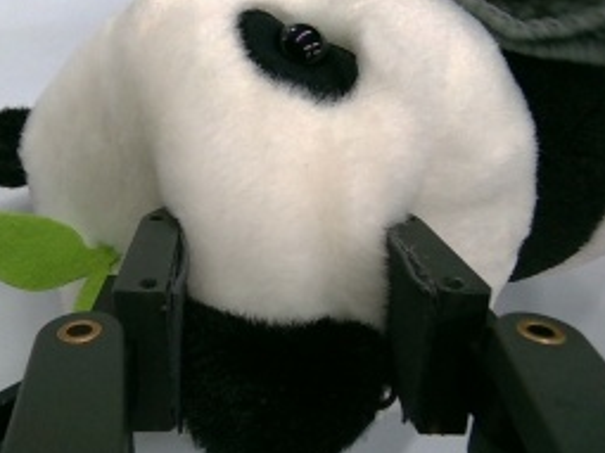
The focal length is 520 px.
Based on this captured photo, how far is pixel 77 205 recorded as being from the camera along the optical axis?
105 millimetres

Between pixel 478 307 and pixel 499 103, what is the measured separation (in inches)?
1.84

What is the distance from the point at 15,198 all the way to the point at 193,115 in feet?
0.384

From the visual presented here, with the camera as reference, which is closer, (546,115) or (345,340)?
(345,340)

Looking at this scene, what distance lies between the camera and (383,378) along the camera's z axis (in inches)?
3.33

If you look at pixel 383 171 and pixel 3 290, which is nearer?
pixel 383 171

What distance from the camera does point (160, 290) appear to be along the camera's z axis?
0.218 feet

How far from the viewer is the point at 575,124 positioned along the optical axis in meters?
0.128

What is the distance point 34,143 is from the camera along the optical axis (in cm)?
10.3

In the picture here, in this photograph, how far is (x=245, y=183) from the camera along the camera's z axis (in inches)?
3.10

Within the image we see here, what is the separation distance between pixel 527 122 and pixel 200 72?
0.195 feet

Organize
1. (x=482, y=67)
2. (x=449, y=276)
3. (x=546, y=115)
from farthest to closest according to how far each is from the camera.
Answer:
(x=546, y=115) > (x=482, y=67) > (x=449, y=276)

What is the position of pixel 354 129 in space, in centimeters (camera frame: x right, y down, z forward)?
(0.9, -1.7, 9.2)

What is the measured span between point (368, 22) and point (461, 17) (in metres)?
0.021

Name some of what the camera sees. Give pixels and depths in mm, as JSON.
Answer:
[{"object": "green felt leaf", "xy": [22, 247], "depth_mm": 103}]

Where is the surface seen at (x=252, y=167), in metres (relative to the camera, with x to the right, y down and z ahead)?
(-0.008, -0.009, 0.081)

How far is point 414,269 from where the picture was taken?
0.254ft

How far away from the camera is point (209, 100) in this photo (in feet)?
0.292
